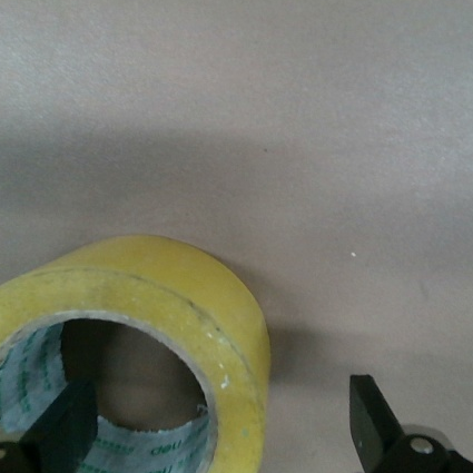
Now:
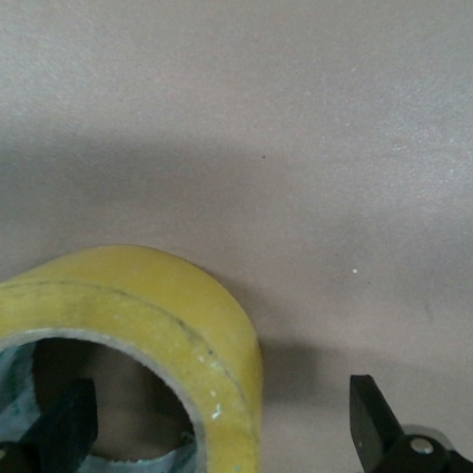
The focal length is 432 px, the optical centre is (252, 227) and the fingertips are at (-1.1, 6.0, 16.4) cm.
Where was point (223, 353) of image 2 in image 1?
[229, 330]
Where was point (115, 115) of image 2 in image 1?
[127, 115]
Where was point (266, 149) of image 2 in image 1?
[268, 143]
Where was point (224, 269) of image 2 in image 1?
[231, 255]
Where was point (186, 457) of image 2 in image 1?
[201, 427]
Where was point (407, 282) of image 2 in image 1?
[403, 263]
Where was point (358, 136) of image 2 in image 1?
[354, 128]
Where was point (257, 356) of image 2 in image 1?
[264, 334]
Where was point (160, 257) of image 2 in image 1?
[173, 245]
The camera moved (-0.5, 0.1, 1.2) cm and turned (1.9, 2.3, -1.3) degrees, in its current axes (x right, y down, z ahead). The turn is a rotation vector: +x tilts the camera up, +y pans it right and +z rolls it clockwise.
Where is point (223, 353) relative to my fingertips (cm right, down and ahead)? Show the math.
Same point in image 1: (229, 330)
Lens distortion: small
With the camera's turn undone = (229, 330) rotated by (-1.9, -2.3, 1.3) degrees = (209, 345)
Disparity in x = 209 − 223 = -14 px
Pixels from centre = 209 − 252 = -43 px
Depth = (focal length × move right − pixels from centre × move ahead) / disparity = (432 × (-0.5) − (-43) × 1.2) / (-14) = (-216 − (-51.6)) / (-14) = -164.4 / (-14) = 11.7 cm
Right of the camera = (x − centre x) × depth / focal length = (223 − 252) × 11.7 / 432 = -0.8 cm
Down from the camera = (y − centre y) × depth / focal length = (353 − 227) × 11.7 / 432 = 3.4 cm
Offset = (right, down, depth) − fingertips = (-0.8, 3.4, 11.7) − (-1.1, 6.0, 16.4) = (0.3, -2.6, -4.7) cm
If I closed now, would that point be between the fingertips? no
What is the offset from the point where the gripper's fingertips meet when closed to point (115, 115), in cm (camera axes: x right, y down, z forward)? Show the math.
Same point in image 1: (127, 115)
Lens distortion: small
With the camera's turn undone = (127, 115) rotated by (-1.9, -2.3, 1.3) degrees = (112, 126)
Disparity in y = 126 − 115 = 11 px
Pixels from centre = 126 − 227 = -101 px
Depth = (focal length × move down − pixels from centre × move ahead) / disparity = (432 × 0.1 − (-101) × 1.2) / 11 = (43.2 − (-121.2)) / 11 = 164.4 / 11 = 14.9 cm
Right of the camera = (x − centre x) × depth / focal length = (115 − 252) × 14.9 / 432 = -4.7 cm
Down from the camera = (y − centre y) × depth / focal length = (115 − 227) × 14.9 / 432 = -3.9 cm
Offset = (right, down, depth) − fingertips = (-4.7, -3.9, 14.9) − (-1.1, 6.0, 16.4) = (-3.6, -9.9, -1.5) cm
If I closed now, would that point be between the fingertips? no
